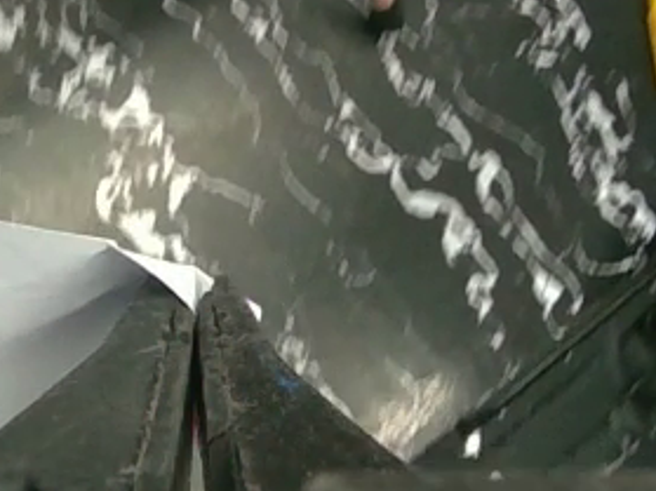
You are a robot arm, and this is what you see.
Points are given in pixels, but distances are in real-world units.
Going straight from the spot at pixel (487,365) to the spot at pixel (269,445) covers 52cm.
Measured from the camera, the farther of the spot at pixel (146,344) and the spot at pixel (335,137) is the spot at pixel (335,137).
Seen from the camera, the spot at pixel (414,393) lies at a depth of 57cm.
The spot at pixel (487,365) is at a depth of 59cm.
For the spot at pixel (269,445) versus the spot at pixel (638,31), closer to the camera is the spot at pixel (269,445).
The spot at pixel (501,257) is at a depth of 61cm.
